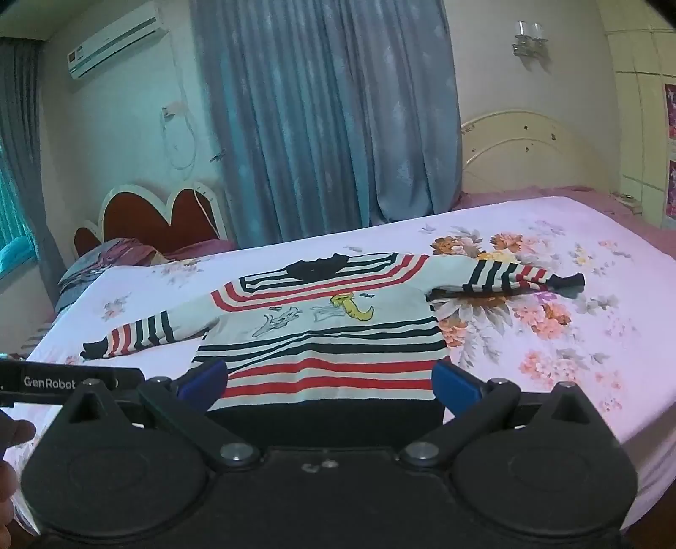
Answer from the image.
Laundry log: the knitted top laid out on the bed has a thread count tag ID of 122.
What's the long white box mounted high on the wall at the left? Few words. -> An air conditioner unit
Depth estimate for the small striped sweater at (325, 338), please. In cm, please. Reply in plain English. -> Looks like 47.7 cm.
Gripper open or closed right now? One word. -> Open
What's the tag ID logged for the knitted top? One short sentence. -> The knitted top's tag ID is 122.
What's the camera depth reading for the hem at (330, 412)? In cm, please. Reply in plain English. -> I'd say 36.8 cm.
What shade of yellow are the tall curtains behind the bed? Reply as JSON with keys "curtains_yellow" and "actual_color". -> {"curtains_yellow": false, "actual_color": "blue-grey"}
